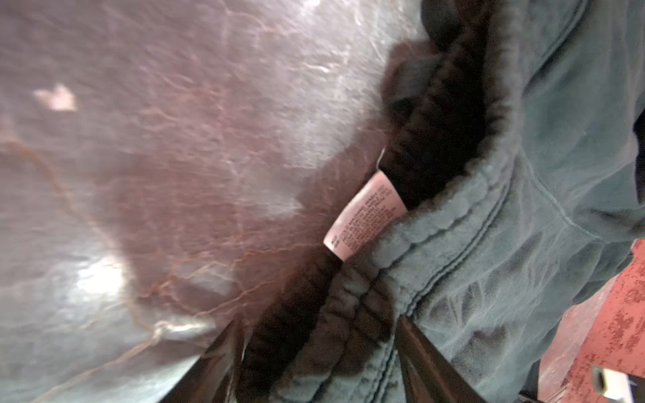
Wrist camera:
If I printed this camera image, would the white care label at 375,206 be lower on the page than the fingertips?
No
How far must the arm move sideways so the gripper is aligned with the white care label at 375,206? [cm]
Right 2.6 cm
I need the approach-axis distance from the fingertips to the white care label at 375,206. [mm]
30 mm
